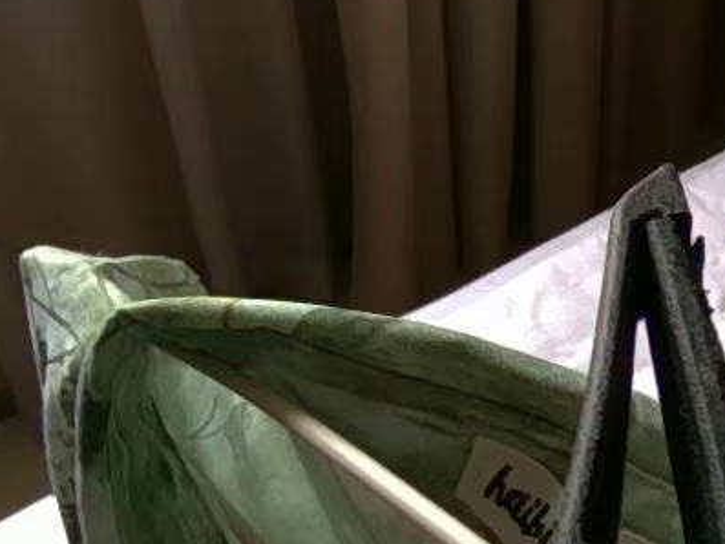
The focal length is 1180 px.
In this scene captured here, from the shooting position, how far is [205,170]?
1.969 m

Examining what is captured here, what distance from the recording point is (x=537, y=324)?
1165 mm

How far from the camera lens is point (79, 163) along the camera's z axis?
6.198 ft

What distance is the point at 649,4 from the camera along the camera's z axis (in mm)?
1982

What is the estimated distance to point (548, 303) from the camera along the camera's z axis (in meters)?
1.185

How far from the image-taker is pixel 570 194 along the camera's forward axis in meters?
2.050

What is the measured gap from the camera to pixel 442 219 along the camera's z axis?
79.03 inches

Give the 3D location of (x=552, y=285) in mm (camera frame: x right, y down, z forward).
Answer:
(196, 15, 1203)

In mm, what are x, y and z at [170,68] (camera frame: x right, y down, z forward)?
(-271, -301, 1842)

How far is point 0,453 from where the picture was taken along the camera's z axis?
75.87 inches

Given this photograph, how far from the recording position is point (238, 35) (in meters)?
1.902

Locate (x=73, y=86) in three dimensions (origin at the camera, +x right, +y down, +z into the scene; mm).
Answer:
(-404, -270, 1845)
